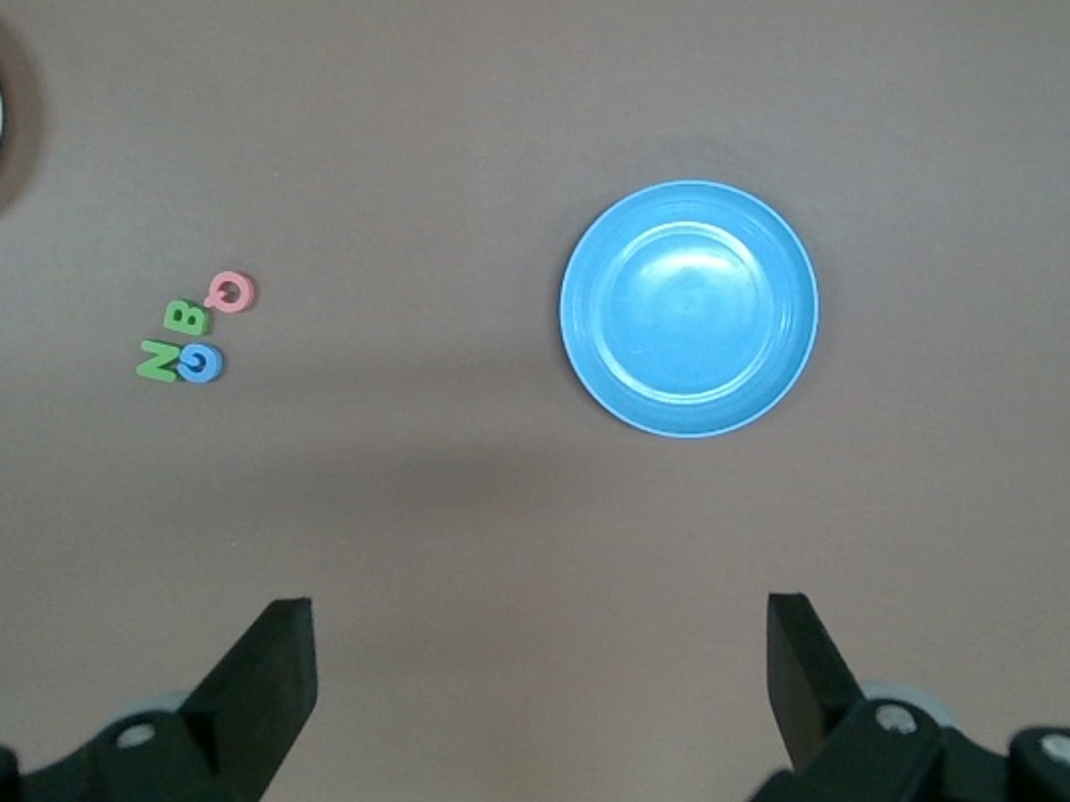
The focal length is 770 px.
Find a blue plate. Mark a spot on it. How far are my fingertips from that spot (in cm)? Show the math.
Where the fingertips would meet: pixel (540, 609), depth ≈ 16.4 cm
Blue plate: pixel (690, 301), depth ≈ 60.9 cm
Ahead = object depth - fingertip depth = 60.9 - 16.4 = 44.5 cm
Right of the fingertips ≈ 8.9 cm
Down from the fingertips ≈ -8.2 cm
Straight-line distance = sqrt(ahead^2 + right^2 + down^2) = sqrt(44.5^2 + 8.9^2 + (-8.2)^2) = 46.1 cm
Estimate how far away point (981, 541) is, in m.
0.63
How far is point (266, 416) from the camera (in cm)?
62.5
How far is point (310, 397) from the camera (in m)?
0.62
